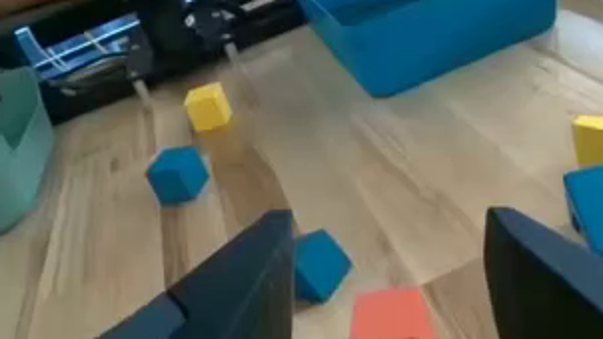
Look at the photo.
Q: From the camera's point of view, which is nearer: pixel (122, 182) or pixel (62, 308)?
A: Pixel (62, 308)
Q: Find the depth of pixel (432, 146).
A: Around 42.9cm
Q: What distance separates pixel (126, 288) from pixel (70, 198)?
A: Around 16.9cm
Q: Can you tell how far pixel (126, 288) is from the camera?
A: Around 41.1cm
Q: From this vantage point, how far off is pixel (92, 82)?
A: Around 72.9cm
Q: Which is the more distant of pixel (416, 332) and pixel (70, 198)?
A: Pixel (70, 198)
